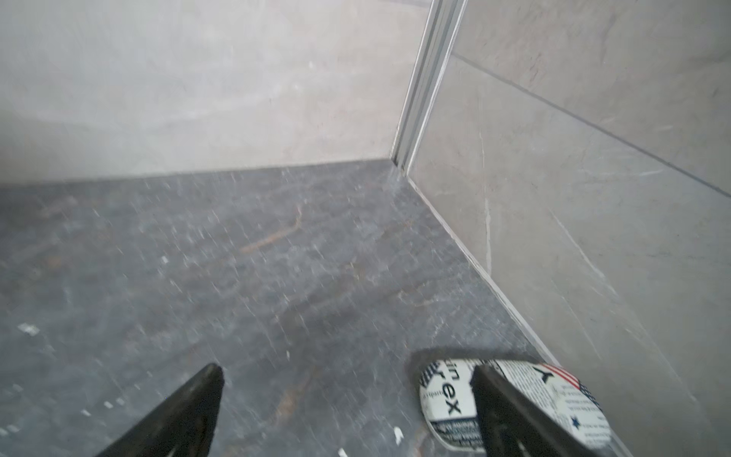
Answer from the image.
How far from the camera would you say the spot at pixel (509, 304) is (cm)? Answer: 35.4
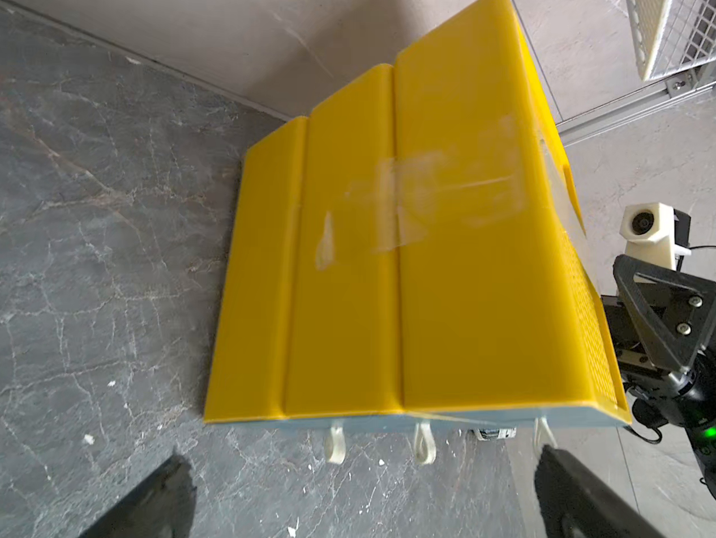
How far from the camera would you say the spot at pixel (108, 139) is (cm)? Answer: 24.1
